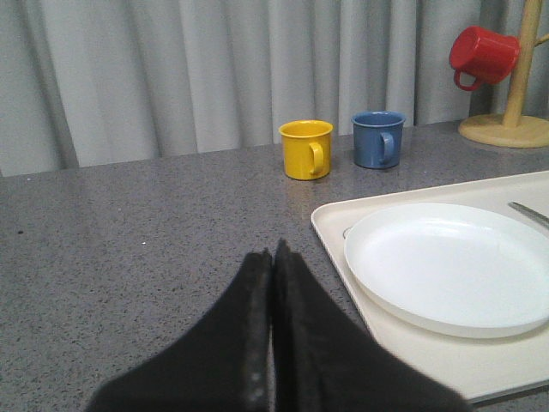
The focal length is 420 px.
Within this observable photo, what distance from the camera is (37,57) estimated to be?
660 millimetres

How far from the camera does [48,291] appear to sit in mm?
406

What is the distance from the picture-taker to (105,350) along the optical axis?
0.33 meters

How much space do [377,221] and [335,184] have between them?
139 mm

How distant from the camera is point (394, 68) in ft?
2.51

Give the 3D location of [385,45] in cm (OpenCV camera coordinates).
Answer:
(19.9, -25.6, 76.4)

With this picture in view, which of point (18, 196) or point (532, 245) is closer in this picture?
point (532, 245)

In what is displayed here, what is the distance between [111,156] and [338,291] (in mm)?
501

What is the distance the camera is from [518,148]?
2.165 ft

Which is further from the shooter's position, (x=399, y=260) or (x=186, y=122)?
(x=186, y=122)

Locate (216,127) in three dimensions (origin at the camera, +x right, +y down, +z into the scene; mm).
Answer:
(-103, -105, 740)

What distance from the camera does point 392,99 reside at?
788 mm

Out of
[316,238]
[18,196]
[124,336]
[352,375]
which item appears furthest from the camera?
[18,196]

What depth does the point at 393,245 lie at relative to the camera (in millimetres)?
433

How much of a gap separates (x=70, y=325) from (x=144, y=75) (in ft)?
1.47

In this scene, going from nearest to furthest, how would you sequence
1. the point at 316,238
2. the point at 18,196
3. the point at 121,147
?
the point at 316,238
the point at 18,196
the point at 121,147

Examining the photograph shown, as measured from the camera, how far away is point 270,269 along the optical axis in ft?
0.37

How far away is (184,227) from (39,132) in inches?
13.98

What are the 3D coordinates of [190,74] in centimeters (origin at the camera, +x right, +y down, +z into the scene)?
(-13.9, -18.6, 69.5)

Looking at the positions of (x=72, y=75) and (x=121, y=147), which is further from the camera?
(x=121, y=147)

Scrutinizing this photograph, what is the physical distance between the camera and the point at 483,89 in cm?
82.5

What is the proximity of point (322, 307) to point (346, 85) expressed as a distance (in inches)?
27.92
